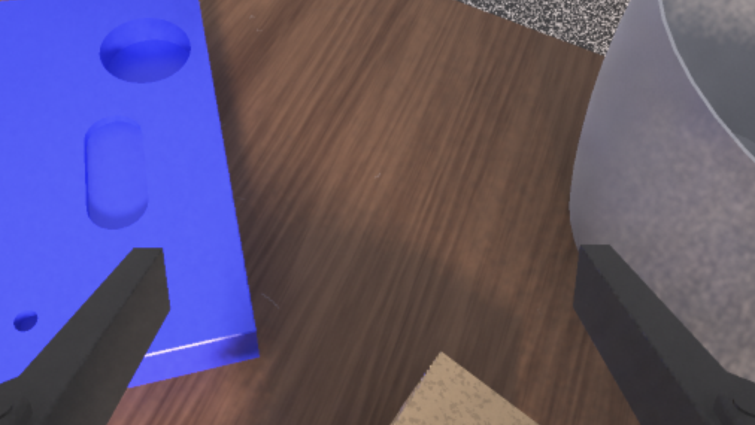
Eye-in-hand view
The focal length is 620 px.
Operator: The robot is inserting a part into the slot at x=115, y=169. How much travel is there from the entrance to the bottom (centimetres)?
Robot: 0.4
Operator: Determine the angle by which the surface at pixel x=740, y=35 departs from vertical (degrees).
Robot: 12
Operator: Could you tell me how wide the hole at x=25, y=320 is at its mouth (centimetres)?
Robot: 0.7
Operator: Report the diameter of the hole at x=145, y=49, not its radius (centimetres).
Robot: 3.6
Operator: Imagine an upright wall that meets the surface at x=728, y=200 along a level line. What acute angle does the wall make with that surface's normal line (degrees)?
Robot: 88
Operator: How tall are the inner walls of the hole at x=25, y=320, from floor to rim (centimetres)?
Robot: 0.6
